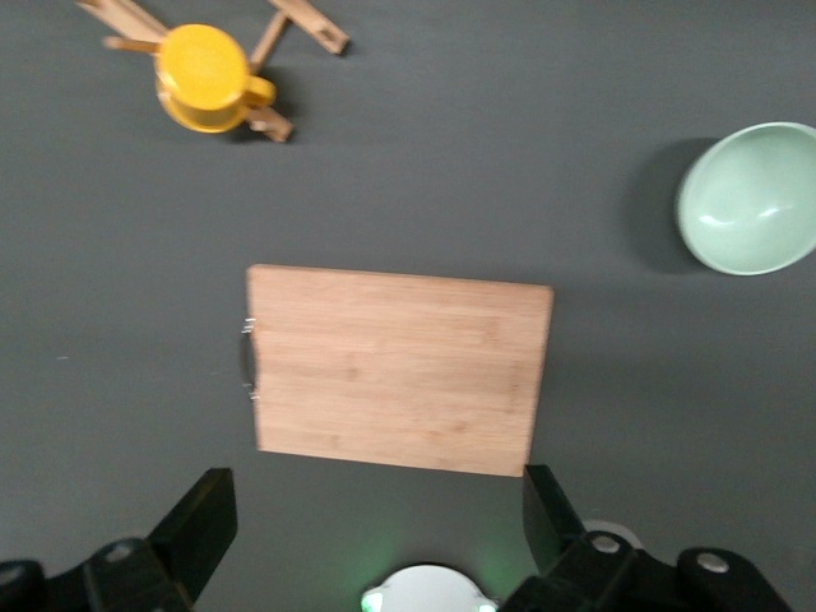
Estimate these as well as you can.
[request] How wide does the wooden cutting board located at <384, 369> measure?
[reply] 32.8 cm
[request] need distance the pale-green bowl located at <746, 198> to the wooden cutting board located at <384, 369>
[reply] 41.1 cm
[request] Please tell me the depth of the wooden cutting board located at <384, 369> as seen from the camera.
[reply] 56.9 cm
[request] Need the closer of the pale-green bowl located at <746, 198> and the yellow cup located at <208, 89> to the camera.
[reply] the yellow cup
